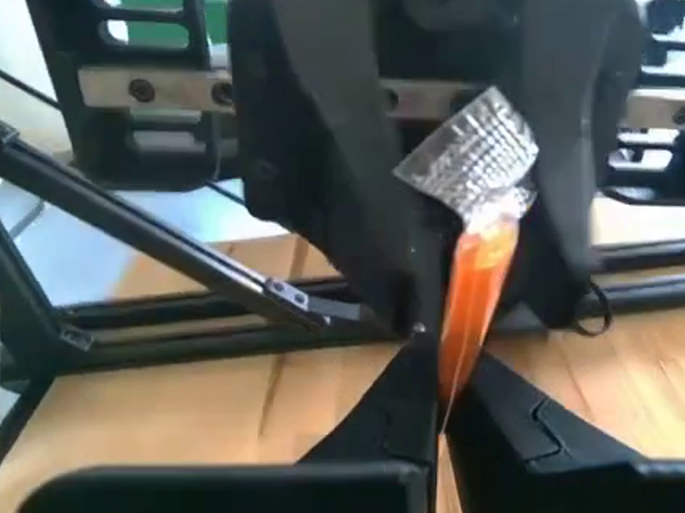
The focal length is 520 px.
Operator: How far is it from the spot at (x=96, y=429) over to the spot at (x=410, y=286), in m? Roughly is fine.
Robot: The distance is about 0.37m.
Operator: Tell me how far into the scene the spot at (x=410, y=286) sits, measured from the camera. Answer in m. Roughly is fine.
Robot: About 0.10m.
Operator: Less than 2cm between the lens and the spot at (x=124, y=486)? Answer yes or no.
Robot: no
